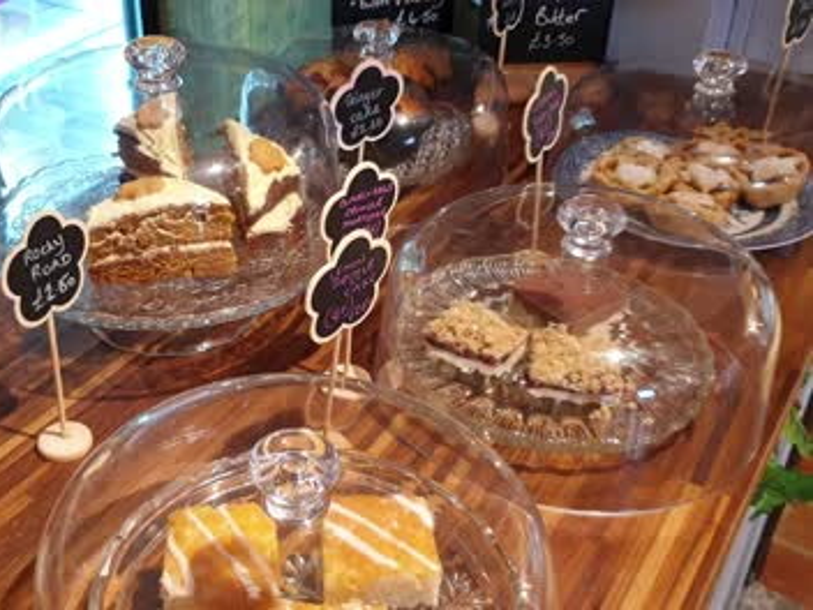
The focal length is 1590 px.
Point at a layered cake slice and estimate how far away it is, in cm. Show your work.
Location: (160, 234)
Edge pixels: (91, 239), (234, 227)
Apparent span = √((234 − 91)² + (239 − 227)²) = 144 px
Physical span ≈ 11.2 cm
Depth = focal length × physical span ÷ apparent span = 1590 × 11.2 ÷ 144 = 123.7 cm
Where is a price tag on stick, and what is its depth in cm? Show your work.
Location: (40, 303)
Edge pixels: (42, 213), (63, 460)
Apparent span = √((63 − 42)² + (460 − 213)²) = 248 px
Physical span ≈ 16.0 cm
Depth = focal length × physical span ÷ apparent span = 1590 × 16.0 ÷ 248 = 102.6 cm
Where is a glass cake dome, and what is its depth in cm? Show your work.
Location: (587, 343)
Edge pixels: (398, 269), (763, 412)
Apparent span = √((763 − 398)² + (412 − 269)²) = 392 px
Physical span ≈ 27.8 cm
Depth = focal length × physical span ÷ apparent span = 1590 × 27.8 ÷ 392 = 112.8 cm
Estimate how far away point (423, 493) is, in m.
1.012
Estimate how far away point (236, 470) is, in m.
1.029
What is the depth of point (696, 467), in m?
1.067
